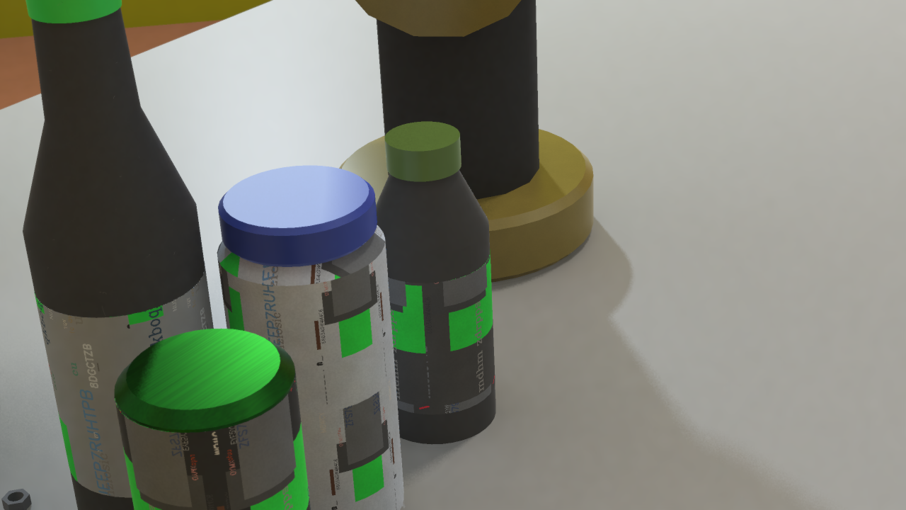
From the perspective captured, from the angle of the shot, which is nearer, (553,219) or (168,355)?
(168,355)

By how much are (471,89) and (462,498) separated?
0.736 feet

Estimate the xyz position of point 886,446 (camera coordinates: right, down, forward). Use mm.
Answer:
(178, 79, 619)

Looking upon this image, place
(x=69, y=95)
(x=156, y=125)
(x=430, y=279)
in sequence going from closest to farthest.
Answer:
(x=69, y=95)
(x=430, y=279)
(x=156, y=125)

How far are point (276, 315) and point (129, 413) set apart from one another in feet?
0.335

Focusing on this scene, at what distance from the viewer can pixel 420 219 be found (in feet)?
1.945

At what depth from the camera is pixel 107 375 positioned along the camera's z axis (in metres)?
0.520

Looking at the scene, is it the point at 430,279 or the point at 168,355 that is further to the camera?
the point at 430,279

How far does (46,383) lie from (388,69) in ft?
0.740

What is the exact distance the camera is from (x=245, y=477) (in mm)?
431

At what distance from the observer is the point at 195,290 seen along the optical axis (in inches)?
20.76

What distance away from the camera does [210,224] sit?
834 mm

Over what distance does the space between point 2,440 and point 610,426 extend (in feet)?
0.863

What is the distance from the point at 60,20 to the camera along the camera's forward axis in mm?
477

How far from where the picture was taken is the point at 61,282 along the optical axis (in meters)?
0.507

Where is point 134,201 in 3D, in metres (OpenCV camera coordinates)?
(-0.106, -0.018, 0.501)

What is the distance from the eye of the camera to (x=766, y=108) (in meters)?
0.944
